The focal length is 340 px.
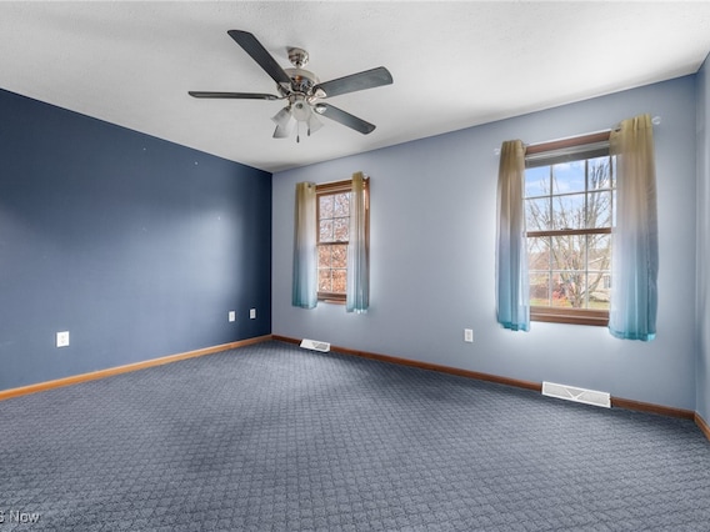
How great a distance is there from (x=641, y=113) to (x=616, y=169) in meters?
0.47

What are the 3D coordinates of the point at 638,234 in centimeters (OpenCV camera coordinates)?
(204, -23, 237)

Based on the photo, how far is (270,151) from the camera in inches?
164

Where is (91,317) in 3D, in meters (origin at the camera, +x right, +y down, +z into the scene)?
(-2.47, 0.49, 3.35)

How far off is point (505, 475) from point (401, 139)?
3.15m

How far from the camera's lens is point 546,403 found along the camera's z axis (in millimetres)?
2611

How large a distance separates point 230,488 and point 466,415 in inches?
63.1

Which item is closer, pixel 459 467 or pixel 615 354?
pixel 459 467

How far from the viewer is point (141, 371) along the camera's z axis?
3554 millimetres

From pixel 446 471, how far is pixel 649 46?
110 inches

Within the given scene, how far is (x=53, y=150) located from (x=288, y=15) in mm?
2603

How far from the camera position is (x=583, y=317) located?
8.79ft

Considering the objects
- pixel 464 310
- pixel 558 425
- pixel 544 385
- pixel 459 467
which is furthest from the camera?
pixel 464 310

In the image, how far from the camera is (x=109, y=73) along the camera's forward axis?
8.32 ft

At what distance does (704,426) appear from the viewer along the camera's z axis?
2109 millimetres

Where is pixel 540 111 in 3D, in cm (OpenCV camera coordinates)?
(163, -135, 293)

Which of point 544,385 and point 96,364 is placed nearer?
point 544,385

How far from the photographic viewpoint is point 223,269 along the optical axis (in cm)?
450

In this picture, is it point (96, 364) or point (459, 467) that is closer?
point (459, 467)

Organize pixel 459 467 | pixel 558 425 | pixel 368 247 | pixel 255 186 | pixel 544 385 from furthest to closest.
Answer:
1. pixel 255 186
2. pixel 368 247
3. pixel 544 385
4. pixel 558 425
5. pixel 459 467

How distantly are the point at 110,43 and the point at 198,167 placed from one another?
206 cm

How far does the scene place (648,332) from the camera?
7.69 ft

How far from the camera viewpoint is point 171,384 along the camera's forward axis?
10.4 ft
